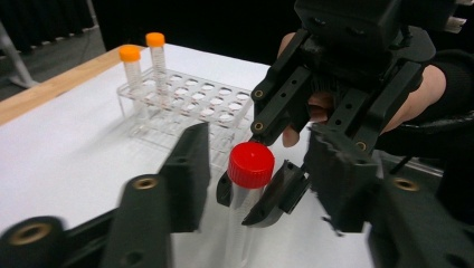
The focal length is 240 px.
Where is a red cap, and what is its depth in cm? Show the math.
Position in the image: (252, 159)
Opposite edges: (246, 188), (255, 142)
Span in the image = sqrt((255 - 246)^2 + (188 - 142)^2) = 47 px
Actual span: about 2.2 cm
Distance from the camera = focal length * actual span / span in the image = 240 * 2.2 / 47 = 11.2 cm
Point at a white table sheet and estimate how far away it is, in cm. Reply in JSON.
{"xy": [72, 158], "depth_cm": 29.4}
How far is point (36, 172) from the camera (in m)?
0.275
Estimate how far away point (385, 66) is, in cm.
12.0
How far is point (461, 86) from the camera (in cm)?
20.6
